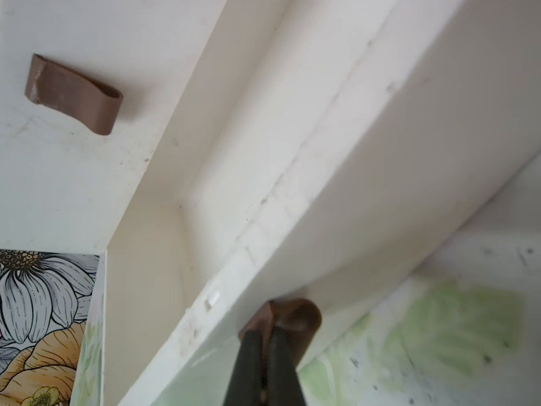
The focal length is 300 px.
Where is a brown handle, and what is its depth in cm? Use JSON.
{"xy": [58, 87], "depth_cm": 12.6}
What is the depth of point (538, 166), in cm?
9.7
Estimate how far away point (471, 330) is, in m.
0.10
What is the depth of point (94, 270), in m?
0.61
